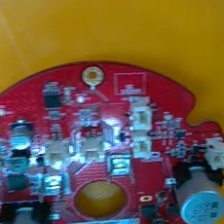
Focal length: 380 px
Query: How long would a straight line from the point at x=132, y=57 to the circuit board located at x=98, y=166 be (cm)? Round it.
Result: 4 cm.
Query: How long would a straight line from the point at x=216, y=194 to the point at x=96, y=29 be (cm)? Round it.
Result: 7 cm.
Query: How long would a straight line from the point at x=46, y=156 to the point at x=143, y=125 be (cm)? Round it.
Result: 3 cm.
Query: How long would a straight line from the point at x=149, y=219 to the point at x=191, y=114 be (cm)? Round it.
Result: 4 cm.
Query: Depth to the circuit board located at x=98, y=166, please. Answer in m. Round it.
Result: 0.13 m.
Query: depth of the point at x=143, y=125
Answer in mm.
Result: 119 mm.
